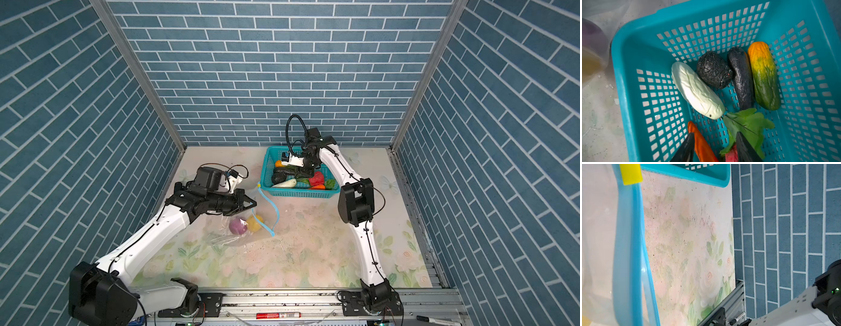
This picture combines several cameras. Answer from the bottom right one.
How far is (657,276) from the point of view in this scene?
0.36 metres

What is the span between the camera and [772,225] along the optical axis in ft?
2.50

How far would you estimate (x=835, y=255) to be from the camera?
2.315 ft

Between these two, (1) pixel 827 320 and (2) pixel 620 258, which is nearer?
(2) pixel 620 258

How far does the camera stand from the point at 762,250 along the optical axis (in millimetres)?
794

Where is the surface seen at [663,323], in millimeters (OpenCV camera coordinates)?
(-105, 160, 380)

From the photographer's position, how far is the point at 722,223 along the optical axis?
644 mm

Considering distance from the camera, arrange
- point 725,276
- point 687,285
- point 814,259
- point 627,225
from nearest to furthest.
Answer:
1. point 627,225
2. point 687,285
3. point 725,276
4. point 814,259

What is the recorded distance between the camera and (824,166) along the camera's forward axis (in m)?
0.67

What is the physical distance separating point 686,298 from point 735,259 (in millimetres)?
425

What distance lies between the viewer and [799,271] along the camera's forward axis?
75.7 centimetres

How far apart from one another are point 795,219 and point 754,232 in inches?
5.42

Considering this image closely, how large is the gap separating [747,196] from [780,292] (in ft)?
1.20

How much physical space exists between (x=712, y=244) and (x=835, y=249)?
38.6cm

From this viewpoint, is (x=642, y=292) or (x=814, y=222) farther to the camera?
(x=814, y=222)

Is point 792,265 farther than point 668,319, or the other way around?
point 792,265

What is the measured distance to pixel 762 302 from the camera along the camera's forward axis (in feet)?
2.74

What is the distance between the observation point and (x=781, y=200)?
2.412ft

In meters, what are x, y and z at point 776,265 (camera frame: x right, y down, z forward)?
(0.227, 0.072, 0.784)

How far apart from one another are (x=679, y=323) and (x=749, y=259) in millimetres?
463

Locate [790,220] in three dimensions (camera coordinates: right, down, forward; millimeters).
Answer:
(256, -80, 736)

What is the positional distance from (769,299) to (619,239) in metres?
0.81

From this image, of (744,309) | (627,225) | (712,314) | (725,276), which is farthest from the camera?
(744,309)
